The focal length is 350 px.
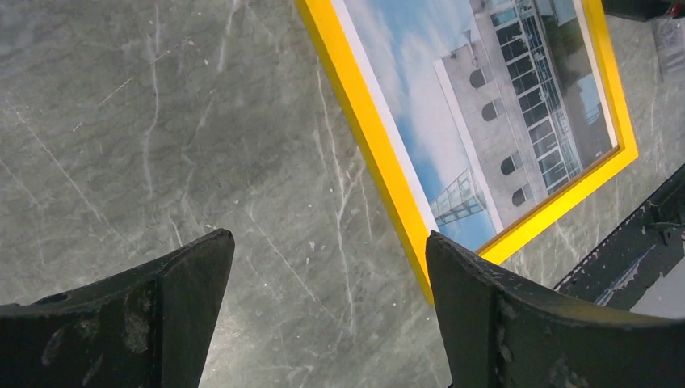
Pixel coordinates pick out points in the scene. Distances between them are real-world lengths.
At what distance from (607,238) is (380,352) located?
360 millimetres

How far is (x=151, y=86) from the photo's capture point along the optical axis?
240 millimetres

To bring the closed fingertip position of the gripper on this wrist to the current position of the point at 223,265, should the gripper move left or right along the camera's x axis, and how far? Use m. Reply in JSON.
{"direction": "left", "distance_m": 0.041}

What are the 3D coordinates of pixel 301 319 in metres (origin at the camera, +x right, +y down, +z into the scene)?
(-0.033, 0.103, 0.292)

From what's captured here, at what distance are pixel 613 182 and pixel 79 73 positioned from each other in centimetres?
59.0

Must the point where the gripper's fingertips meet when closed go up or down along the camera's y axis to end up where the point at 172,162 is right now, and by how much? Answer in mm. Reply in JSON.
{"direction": "up", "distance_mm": 42}

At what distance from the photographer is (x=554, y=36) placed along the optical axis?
0.377m

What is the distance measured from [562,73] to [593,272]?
25.8 centimetres

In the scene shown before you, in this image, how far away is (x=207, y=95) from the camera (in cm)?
25.6

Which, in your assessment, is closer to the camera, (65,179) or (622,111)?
(65,179)

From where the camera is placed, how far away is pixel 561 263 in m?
0.426

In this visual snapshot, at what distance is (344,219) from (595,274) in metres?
0.372

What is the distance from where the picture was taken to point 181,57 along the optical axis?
24.7cm

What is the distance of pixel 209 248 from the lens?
124mm

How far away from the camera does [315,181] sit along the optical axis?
292 millimetres

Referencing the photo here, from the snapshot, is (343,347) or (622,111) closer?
(343,347)

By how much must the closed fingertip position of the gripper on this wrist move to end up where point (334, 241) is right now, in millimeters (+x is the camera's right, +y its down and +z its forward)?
(0, 21, 152)

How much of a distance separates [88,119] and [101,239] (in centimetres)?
8.0

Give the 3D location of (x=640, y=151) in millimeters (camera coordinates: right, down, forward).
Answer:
(422, -63, 487)

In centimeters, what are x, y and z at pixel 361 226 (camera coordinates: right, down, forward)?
(1.8, 2.7, 31.1)

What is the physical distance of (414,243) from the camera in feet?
1.039

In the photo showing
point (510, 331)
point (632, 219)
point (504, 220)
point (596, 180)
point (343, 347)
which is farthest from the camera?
point (632, 219)

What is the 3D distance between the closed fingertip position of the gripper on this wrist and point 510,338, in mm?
86

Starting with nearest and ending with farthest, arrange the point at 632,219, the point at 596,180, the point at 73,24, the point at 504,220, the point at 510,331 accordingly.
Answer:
the point at 510,331
the point at 73,24
the point at 504,220
the point at 596,180
the point at 632,219

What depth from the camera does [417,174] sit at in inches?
12.68

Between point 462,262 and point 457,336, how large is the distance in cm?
2.4
